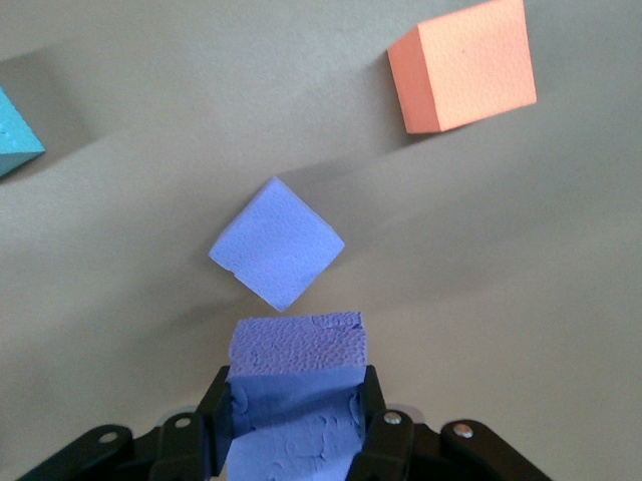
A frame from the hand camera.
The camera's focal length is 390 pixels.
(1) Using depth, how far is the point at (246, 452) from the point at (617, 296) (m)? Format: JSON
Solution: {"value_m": 0.35}
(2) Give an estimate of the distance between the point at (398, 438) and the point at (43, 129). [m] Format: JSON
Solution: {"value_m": 0.28}
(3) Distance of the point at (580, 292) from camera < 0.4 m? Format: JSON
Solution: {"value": true}
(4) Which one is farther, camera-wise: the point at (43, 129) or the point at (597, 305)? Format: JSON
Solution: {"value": "point at (597, 305)"}
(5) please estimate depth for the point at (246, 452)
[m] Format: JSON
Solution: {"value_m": 0.14}
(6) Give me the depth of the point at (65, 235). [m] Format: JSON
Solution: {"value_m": 0.27}
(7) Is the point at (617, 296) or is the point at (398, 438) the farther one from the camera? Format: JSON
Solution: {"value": "point at (617, 296)"}
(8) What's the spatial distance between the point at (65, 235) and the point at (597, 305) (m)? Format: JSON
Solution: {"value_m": 0.43}
